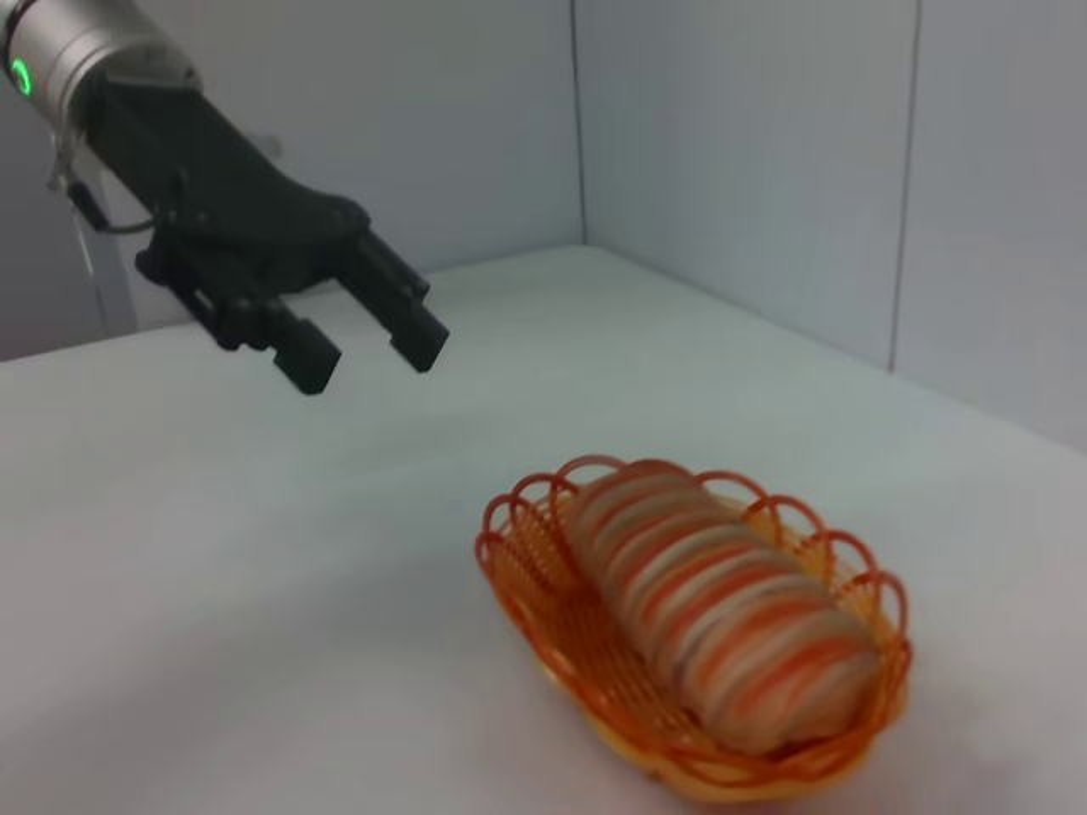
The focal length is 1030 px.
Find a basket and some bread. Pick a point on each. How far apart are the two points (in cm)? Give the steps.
Basket: pixel (537, 581), depth ≈ 40.9 cm
Bread: pixel (741, 632), depth ≈ 31.8 cm
Difference across the image ≈ 6.4 cm
Depth difference = 40.9 − 31.8 = 9.1 cm
Distance = √(difference across the image² + depth difference²) = √(6.4² + 9.1²) = 11.1 cm
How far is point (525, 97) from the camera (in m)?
0.865
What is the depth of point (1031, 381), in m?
0.538
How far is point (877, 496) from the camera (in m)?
0.497
